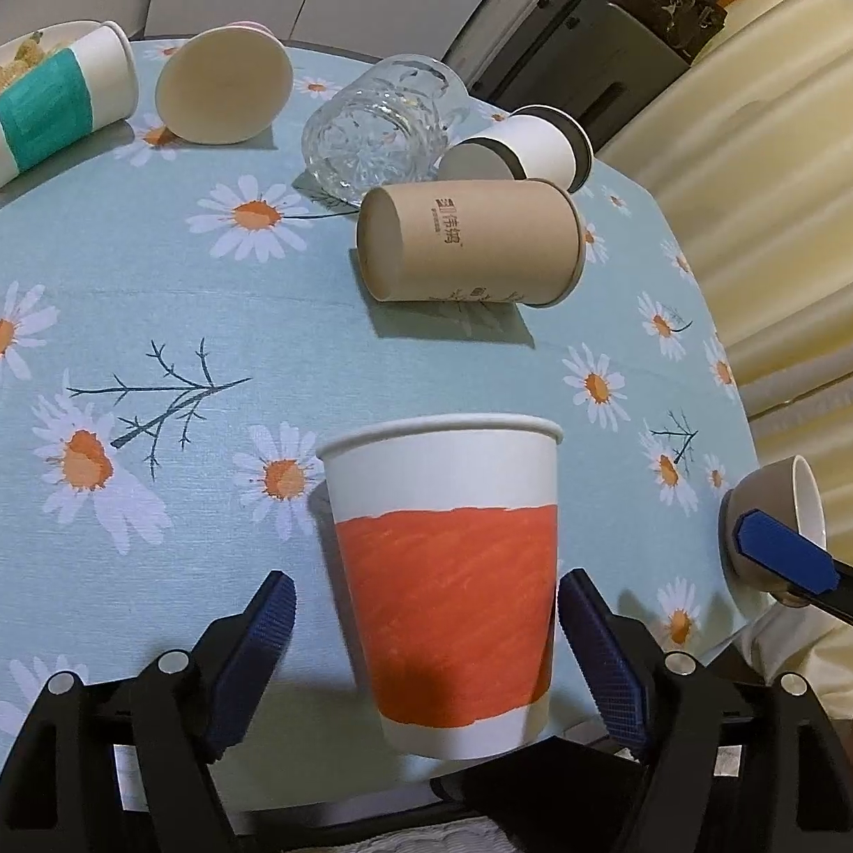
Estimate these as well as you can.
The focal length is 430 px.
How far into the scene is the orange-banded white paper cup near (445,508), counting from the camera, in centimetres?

9.5 cm

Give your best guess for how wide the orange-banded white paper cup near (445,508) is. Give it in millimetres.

54 mm

